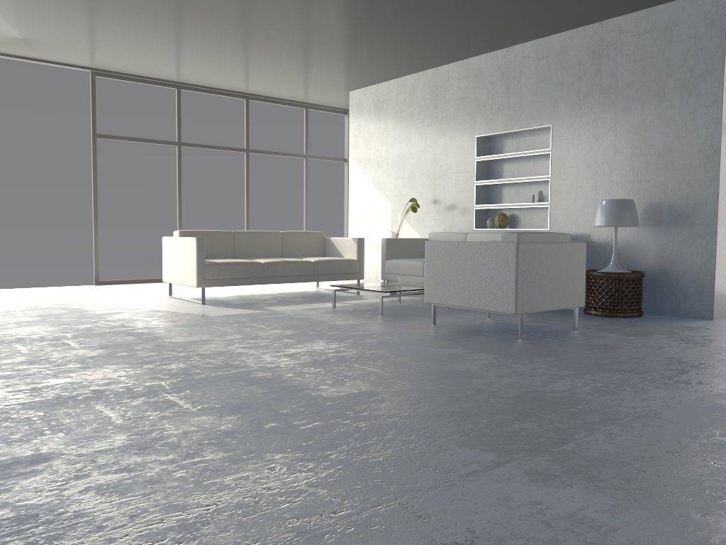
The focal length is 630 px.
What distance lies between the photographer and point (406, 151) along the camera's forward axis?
747cm

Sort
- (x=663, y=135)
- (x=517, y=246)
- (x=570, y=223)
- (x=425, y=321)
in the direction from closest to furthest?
(x=517, y=246) → (x=425, y=321) → (x=663, y=135) → (x=570, y=223)

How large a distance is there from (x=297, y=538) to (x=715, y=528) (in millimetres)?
919

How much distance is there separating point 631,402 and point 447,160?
4.86 meters

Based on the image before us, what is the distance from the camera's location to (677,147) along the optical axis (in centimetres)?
501

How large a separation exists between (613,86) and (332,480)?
488cm

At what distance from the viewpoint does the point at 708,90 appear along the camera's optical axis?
4.81 metres

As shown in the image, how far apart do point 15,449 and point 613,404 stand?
80.9 inches

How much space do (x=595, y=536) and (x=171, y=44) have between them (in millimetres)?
6160

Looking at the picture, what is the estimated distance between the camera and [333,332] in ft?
13.3

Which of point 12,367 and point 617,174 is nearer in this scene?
point 12,367

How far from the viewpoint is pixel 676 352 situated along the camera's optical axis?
3.48 m

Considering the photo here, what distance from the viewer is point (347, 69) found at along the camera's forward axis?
23.6 ft

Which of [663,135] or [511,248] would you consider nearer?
[511,248]

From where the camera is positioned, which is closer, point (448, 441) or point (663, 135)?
point (448, 441)

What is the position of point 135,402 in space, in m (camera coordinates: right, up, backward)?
(-0.86, -0.49, -2.36)

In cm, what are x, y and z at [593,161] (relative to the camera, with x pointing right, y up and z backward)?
(205, 98, -558)

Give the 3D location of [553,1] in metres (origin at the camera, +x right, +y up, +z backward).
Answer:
(1.52, 2.16, -5.03)

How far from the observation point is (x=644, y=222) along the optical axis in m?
5.24

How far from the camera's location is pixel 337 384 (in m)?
2.68

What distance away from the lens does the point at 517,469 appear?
1.73 meters

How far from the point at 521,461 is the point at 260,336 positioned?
238 cm

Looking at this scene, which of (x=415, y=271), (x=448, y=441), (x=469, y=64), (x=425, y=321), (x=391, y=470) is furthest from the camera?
(x=469, y=64)
